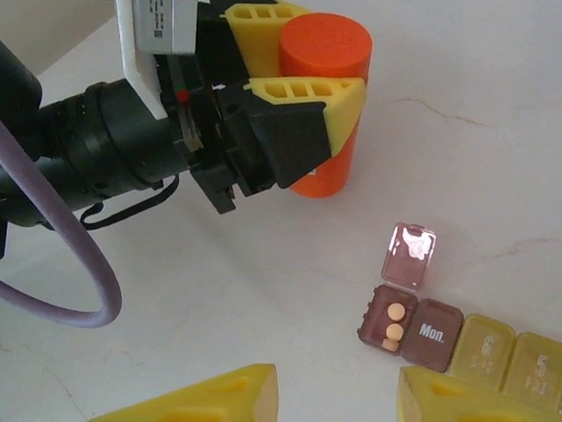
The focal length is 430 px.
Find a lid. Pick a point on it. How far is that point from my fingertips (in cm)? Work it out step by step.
Where the fingertips would meet: at (337, 385), depth ≈ 9.4 cm
Lid: at (413, 243), depth ≈ 26.6 cm
Forward = object depth - fingertip depth = 26.6 - 9.4 = 17.2 cm
Right of the fingertips ≈ 4.9 cm
Down from the fingertips ≈ -2.7 cm
Straight-line distance = √(forward² + right² + down²) = √(17.2² + 4.9² + (-2.7)²) = 18.1 cm
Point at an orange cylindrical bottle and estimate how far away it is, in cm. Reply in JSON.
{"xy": [323, 45], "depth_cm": 22.2}
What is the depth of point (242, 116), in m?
0.195
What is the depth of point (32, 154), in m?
0.203
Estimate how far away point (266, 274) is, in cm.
32.1
